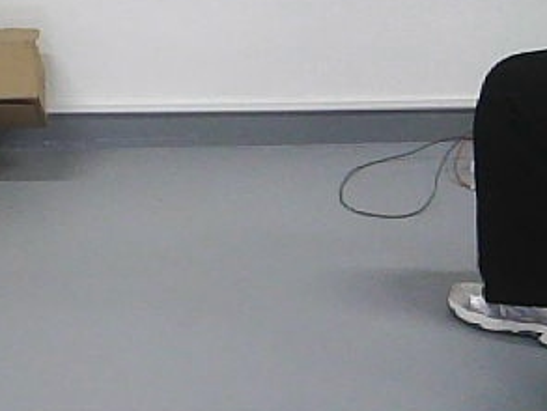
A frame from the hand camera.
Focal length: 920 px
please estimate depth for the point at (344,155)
around 267.3cm

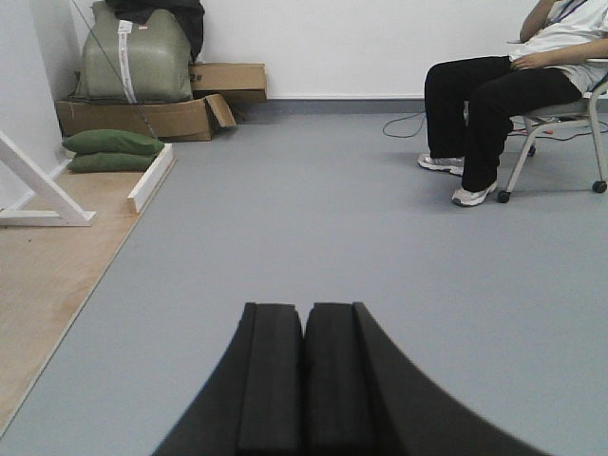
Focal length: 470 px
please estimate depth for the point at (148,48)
around 266.7cm

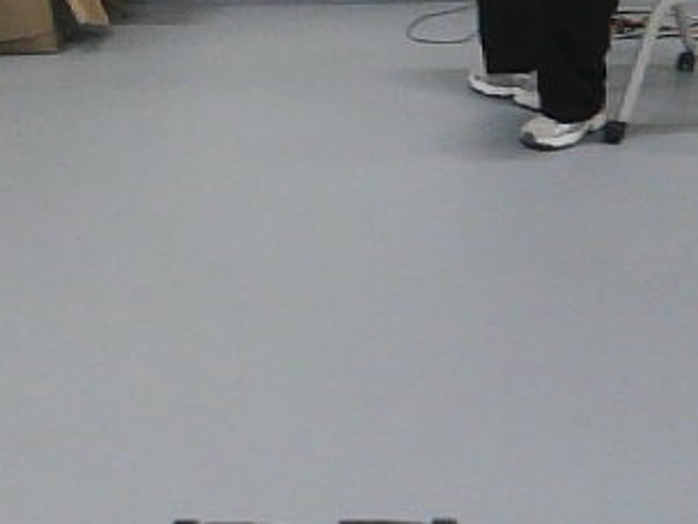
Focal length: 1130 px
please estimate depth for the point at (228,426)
around 170.9cm

